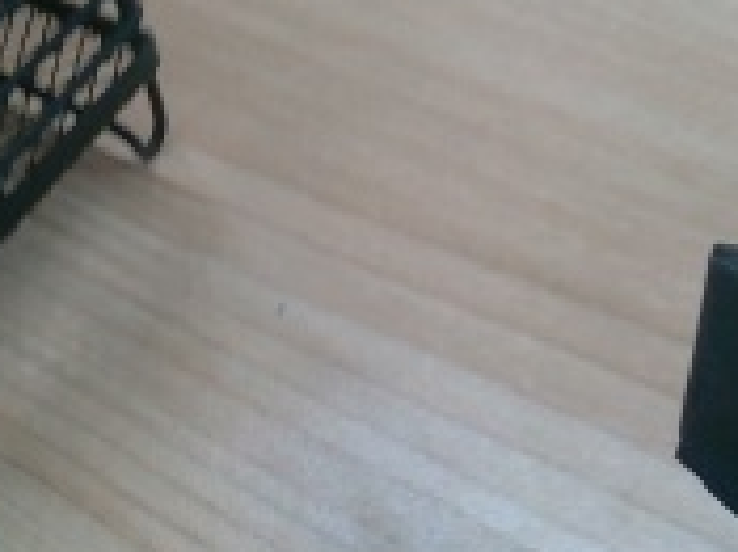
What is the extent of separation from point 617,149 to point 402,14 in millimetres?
57

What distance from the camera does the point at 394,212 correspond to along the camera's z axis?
18.1 centimetres

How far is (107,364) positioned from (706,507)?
10.1 centimetres

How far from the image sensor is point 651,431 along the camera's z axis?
0.158 meters

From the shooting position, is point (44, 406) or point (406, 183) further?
point (406, 183)

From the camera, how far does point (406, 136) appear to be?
0.191 metres

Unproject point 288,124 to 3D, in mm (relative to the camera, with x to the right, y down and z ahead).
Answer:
(-17, -32, 194)

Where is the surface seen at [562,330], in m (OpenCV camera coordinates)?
(0.033, 0.009, 0.167)

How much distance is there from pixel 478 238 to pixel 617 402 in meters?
0.039

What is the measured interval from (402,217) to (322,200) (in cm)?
1.6

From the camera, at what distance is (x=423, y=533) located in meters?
0.149

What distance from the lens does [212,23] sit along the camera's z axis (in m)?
0.210

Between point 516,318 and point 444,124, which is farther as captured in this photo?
point 444,124

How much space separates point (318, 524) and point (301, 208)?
0.063m

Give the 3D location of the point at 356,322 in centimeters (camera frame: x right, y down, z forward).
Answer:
(-0.3, 0.8, 16.9)

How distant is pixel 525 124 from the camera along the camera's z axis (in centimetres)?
19.2

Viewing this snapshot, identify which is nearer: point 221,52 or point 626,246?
point 626,246

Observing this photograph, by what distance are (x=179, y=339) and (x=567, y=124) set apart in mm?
89

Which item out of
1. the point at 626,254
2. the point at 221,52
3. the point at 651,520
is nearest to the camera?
the point at 651,520

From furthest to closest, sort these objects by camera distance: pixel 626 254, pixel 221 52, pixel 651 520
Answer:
pixel 221 52
pixel 626 254
pixel 651 520

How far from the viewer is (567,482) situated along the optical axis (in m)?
0.154

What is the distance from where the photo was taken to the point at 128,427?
15.8cm

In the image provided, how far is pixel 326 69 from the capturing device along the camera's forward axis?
0.202 meters
